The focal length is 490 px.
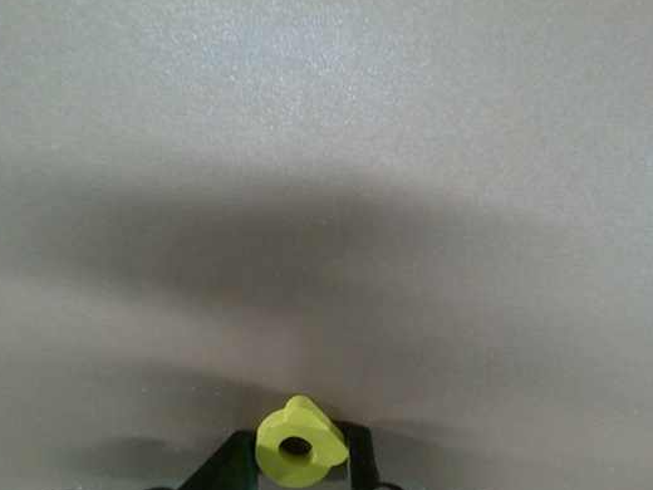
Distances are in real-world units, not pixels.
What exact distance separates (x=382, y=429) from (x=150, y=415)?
0.072 meters

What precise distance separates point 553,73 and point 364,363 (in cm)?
9.8

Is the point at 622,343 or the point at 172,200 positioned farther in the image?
the point at 622,343

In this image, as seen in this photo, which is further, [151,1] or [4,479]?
[4,479]

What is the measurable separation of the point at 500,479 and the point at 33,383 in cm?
15.1

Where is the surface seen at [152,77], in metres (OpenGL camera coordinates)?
(-0.044, 0.043, -0.126)

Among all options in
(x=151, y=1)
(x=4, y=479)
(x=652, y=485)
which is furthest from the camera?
(x=652, y=485)

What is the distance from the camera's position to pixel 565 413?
0.514ft

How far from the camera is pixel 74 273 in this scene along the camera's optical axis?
0.134 m

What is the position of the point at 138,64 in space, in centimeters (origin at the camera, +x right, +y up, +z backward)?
(-4.8, 4.6, -12.6)

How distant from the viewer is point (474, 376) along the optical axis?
151 mm

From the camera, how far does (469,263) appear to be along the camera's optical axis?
0.470 ft

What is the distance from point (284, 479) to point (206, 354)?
0.045m

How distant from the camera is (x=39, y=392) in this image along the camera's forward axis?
13.9 cm

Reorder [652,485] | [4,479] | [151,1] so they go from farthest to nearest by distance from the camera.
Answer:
[652,485] > [4,479] > [151,1]

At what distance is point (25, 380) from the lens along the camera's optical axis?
5.44 inches

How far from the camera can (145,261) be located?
0.443ft

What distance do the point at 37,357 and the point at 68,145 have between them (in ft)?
0.200

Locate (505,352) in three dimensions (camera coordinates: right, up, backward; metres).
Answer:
(0.056, -0.034, -0.150)

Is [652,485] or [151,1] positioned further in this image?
[652,485]

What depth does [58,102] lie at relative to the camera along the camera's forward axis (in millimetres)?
126

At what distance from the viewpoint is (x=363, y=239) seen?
0.456ft

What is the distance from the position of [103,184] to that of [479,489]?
0.152 meters
